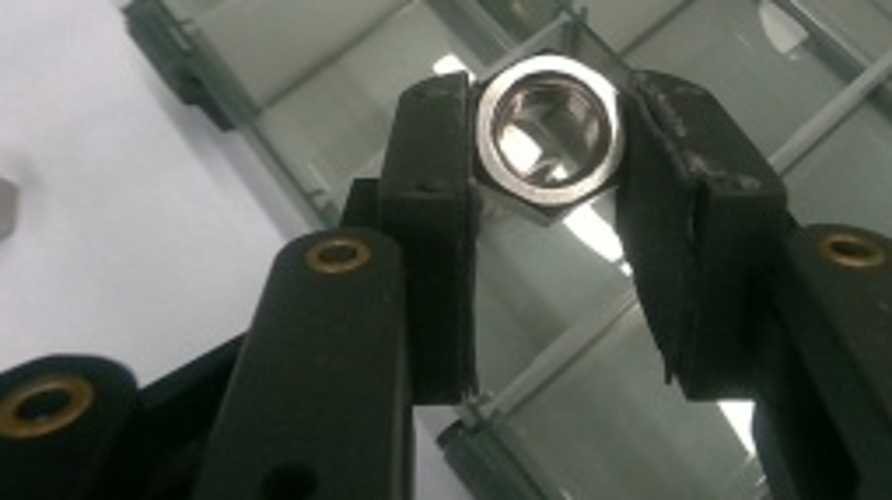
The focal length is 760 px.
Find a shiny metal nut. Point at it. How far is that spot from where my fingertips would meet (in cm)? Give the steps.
Where the fingertips would meet: pixel (555, 218), depth ≈ 11.2 cm
Shiny metal nut: pixel (550, 134), depth ≈ 9.8 cm
Forward = object depth - fingertip depth = 9.8 - 11.2 = -1.4 cm
Right of the fingertips ≈ -0.2 cm
Down from the fingertips ≈ -1.2 cm
Distance = √(forward² + right² + down²) = √((-1.4)² + (-0.2)² + (-1.2)²) = 1.9 cm
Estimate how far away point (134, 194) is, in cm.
18.7
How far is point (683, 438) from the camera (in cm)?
16.1
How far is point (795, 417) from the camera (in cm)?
7.2
